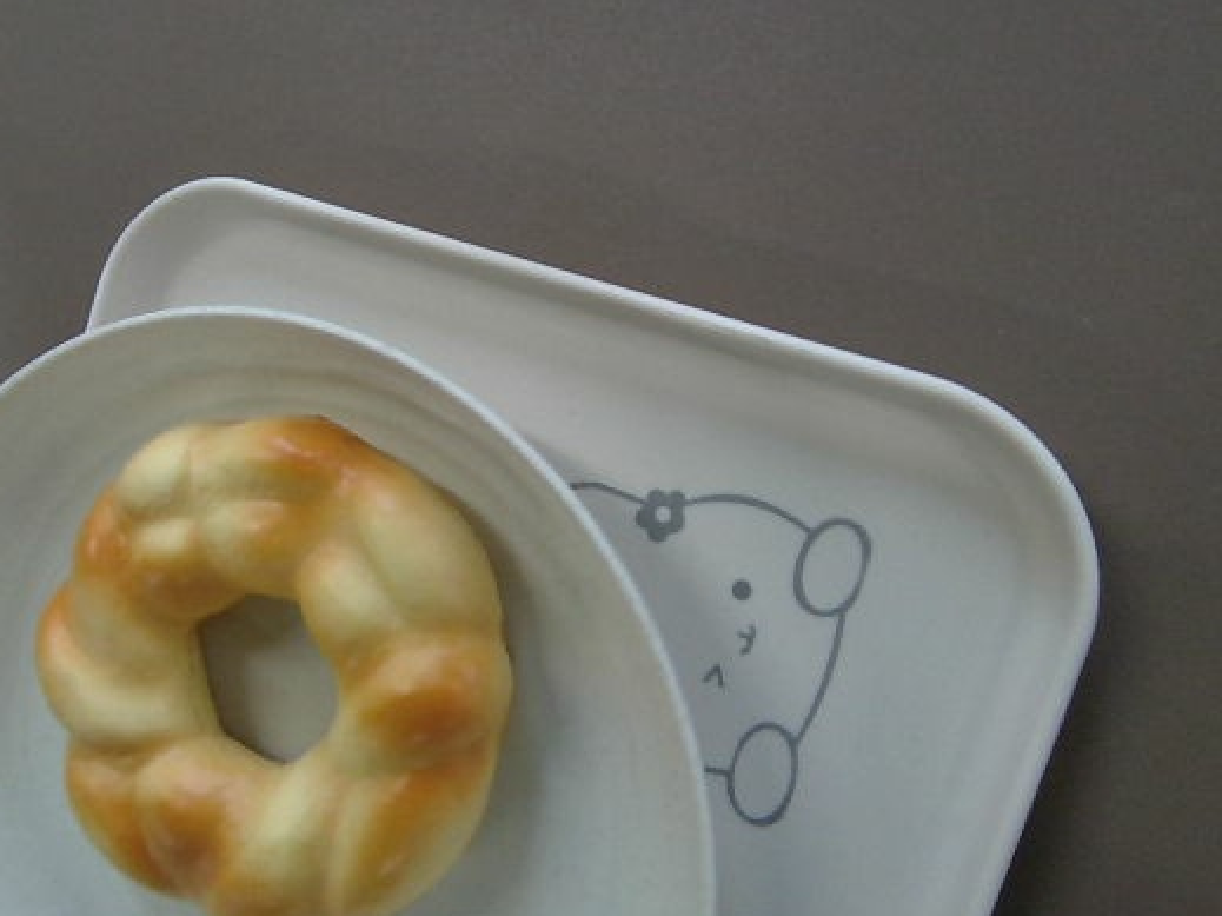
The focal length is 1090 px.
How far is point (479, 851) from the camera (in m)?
0.21
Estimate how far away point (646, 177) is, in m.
0.22
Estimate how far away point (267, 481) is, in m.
0.20
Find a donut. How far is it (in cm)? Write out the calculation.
Pixel: (222, 512)
Endpoints: (158, 889), (399, 463)
Size in the image = √((399 - 158)² + (889 - 463)²) = 489 px
Real size ≈ 9.1 cm
Depth = focal length × real size / size in the image = 1090 × 9.1 / 489 = 20.3 cm
